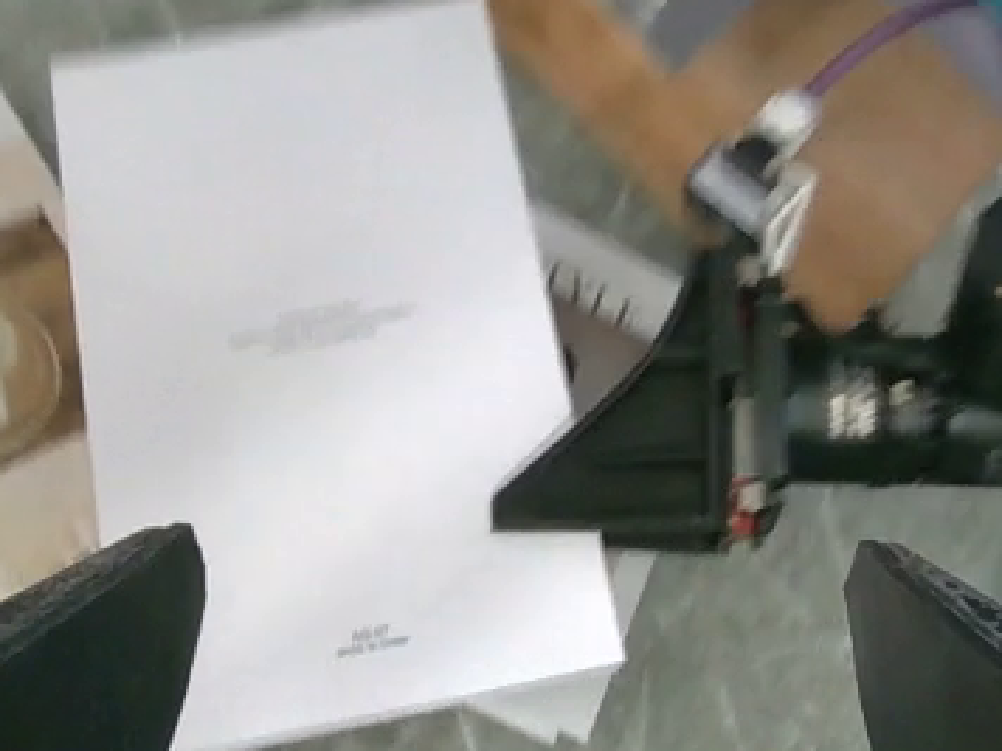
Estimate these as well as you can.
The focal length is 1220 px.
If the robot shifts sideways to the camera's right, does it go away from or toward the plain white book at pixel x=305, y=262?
Away from
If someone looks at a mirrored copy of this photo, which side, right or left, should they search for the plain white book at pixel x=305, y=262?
Right
